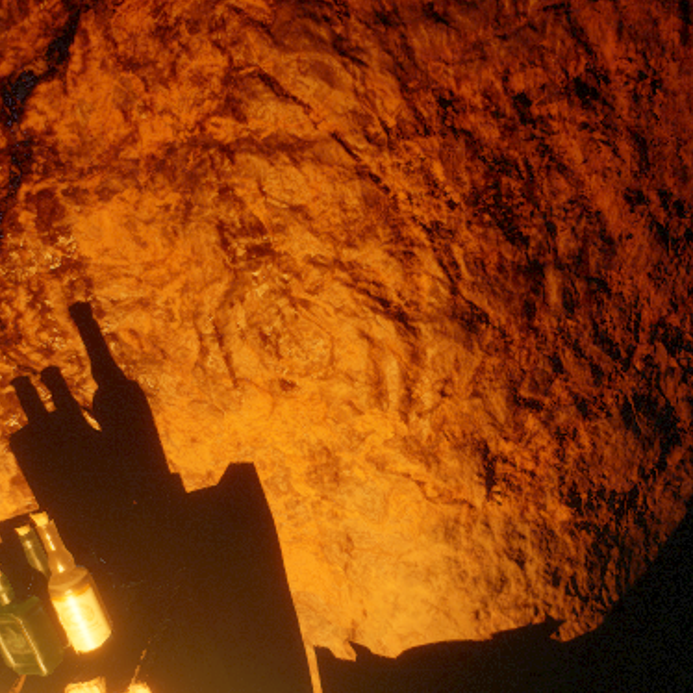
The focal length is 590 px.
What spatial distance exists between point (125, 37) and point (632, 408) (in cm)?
230

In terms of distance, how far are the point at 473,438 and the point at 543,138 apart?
108 centimetres

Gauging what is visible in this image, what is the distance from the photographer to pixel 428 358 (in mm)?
2113

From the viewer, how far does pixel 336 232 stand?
1.99 m

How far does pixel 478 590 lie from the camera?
83.4 inches

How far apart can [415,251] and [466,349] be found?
40 centimetres

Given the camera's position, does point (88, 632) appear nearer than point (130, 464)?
Yes

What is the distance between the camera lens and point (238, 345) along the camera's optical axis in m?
2.19

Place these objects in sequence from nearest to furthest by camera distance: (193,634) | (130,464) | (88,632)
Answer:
(88,632)
(193,634)
(130,464)

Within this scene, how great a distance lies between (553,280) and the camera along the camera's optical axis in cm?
224

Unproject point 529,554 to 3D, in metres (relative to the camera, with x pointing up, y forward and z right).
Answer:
(-0.81, 2.18, 0.70)

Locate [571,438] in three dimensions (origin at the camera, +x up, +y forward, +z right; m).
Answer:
(-0.38, 2.34, 0.91)

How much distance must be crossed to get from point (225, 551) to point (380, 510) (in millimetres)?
767

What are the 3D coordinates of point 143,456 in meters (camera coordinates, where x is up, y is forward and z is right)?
(-0.46, 2.40, -0.83)

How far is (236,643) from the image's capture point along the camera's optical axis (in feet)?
8.29

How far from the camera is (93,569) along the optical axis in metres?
1.80

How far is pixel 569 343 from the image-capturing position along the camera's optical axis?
2302 mm

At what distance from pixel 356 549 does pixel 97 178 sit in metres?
1.65

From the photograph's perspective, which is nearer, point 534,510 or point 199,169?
point 199,169

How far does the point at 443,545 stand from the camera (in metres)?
2.13

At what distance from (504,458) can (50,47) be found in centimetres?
210

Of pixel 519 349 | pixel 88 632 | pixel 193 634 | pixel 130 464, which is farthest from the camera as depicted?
pixel 130 464

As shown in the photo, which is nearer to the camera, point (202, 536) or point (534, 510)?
point (534, 510)
